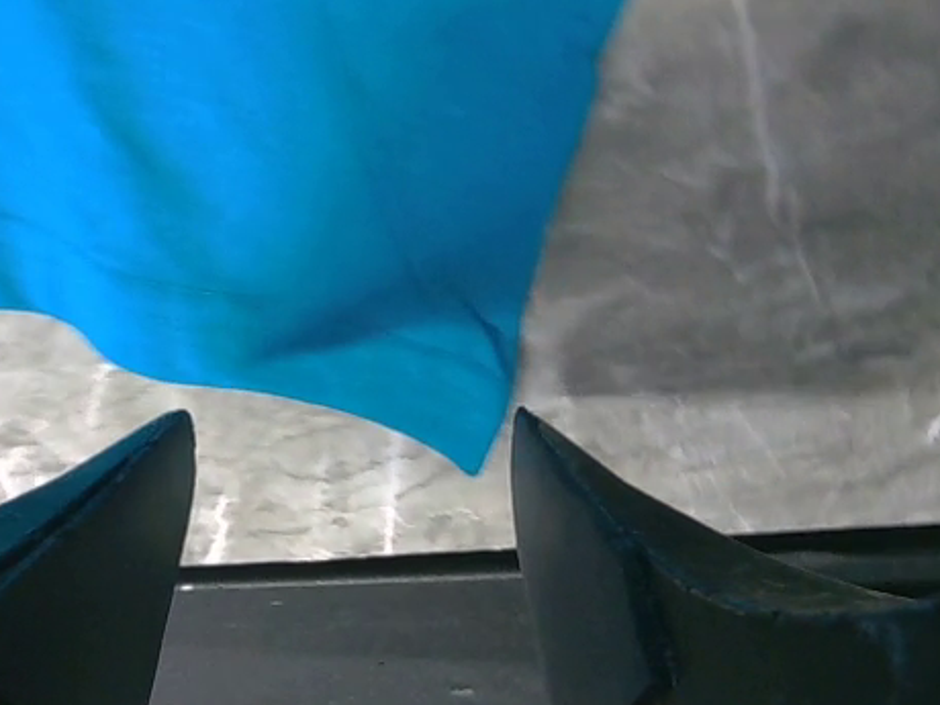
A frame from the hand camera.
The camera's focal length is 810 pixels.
Is the cloth near (231,113) on the gripper's line, within 30 mm?
No.

Along the approach axis, how far is the cloth near (231,113) ahead of the jaws? Tell me briefly.
About 33 mm.

